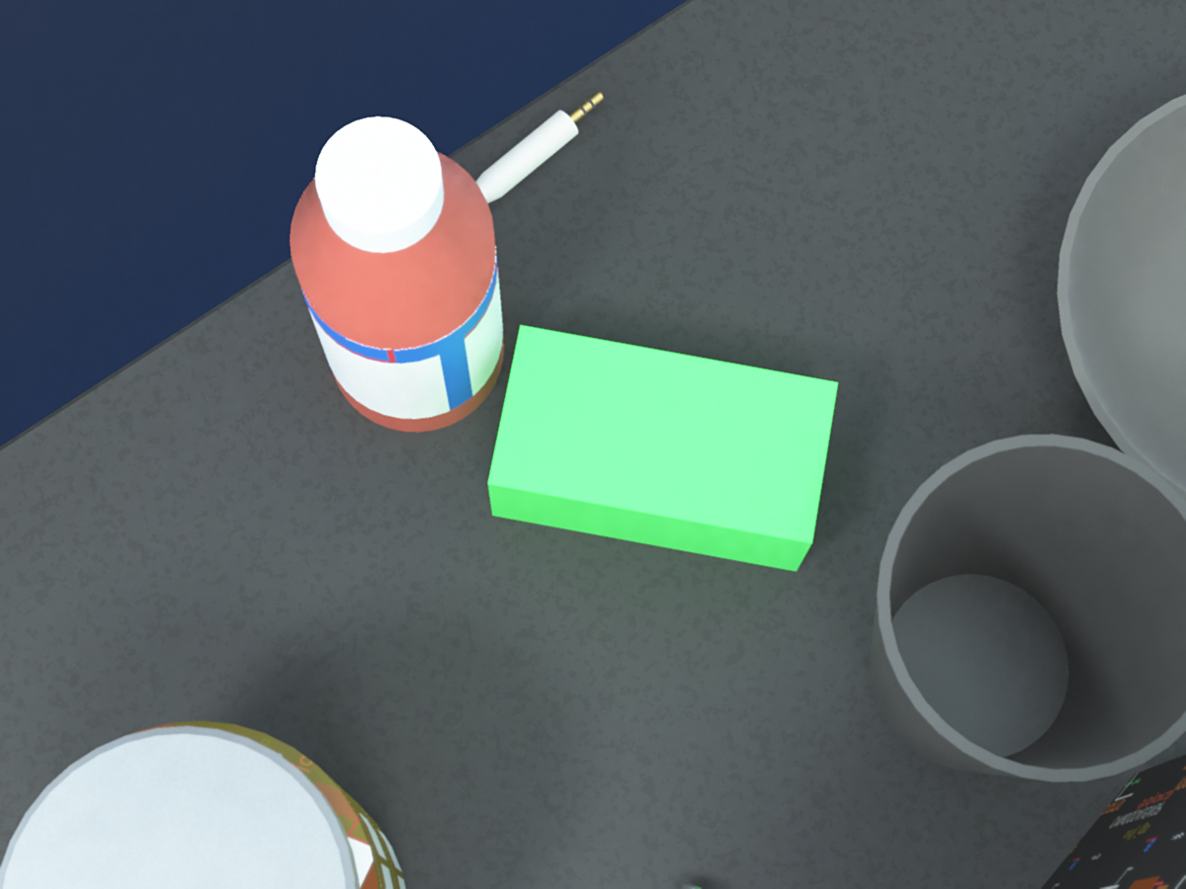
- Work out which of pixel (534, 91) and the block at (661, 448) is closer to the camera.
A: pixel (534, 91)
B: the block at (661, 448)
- B
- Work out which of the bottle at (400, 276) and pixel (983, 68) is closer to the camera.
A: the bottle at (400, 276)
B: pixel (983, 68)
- A
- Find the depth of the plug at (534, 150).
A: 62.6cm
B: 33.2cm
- A
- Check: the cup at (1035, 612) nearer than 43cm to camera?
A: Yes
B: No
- B
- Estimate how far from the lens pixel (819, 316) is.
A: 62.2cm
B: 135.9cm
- A
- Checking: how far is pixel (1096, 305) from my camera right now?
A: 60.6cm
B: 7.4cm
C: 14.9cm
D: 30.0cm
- A
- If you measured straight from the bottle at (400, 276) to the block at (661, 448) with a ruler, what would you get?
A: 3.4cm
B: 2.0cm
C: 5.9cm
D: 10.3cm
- D
